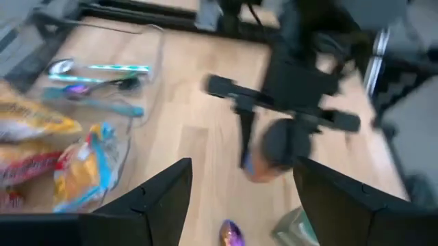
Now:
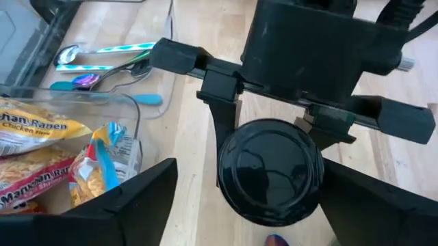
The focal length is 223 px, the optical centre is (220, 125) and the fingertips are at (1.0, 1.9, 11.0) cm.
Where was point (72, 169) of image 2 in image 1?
[65, 156]
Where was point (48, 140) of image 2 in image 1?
[44, 131]
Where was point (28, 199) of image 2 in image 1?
[16, 183]
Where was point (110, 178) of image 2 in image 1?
[102, 163]
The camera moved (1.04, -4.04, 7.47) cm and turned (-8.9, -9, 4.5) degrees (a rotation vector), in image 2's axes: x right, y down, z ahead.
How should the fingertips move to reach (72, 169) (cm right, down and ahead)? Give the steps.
Match in image 1: (65, 156)
Lens distortion: small
Without the rotation = (65, 156) rotated by (8.9, 9, -4.5) degrees = (115, 130)
Shift in x = 115 - 72 = 43 px
Pixels from centre = 115 - 220 = -105 px
Depth = (focal length * move right - pixels from centre * move ahead) / shift = (223 * 1.04 - (-105) * 7.47) / 43 = (231.92 - (-784.35)) / 43 = 1016.27 / 43 = 23.6 cm
Right of the camera ~ -15.9 cm
Down from the camera ~ 4.7 cm
Offset = (right, down, depth) - fingertips = (-15.9, 4.7, 23.6) - (1.0, 1.9, 11.0) = (-16.9, 2.8, 12.6) cm
Between the fingers? no
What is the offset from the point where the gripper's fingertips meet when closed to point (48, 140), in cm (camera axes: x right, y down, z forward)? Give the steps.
Match in image 1: (44, 131)
Lens distortion: small
Without the rotation = (44, 131) rotated by (8.9, 9, -4.5) degrees = (94, 109)
Shift in x = 94 - 48 = 46 px
Pixels from centre = 94 - 220 = -126 px
Depth = (focal length * move right - pixels from centre * move ahead) / shift = (223 * 1.04 - (-126) * 7.47) / 46 = (231.92 - (-941.22)) / 46 = 1173.14 / 46 = 25.5 cm
Right of the camera ~ -20.1 cm
Down from the camera ~ 1.8 cm
Offset = (right, down, depth) - fingertips = (-20.1, 1.8, 25.5) - (1.0, 1.9, 11.0) = (-21.1, -0.1, 14.5) cm
Between the fingers? no
